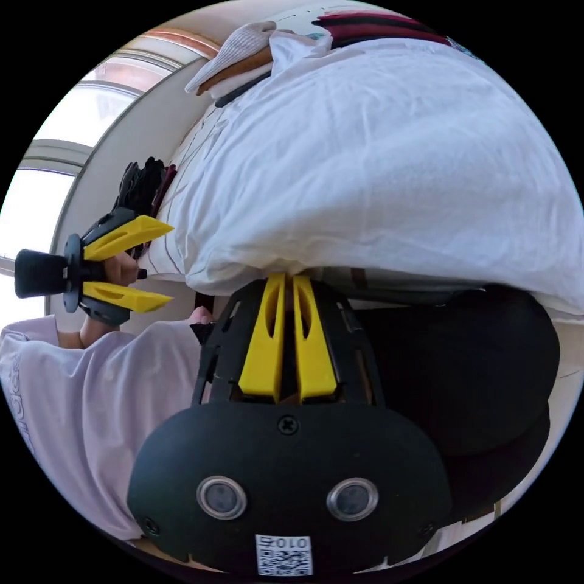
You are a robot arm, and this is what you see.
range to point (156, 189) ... 397 mm
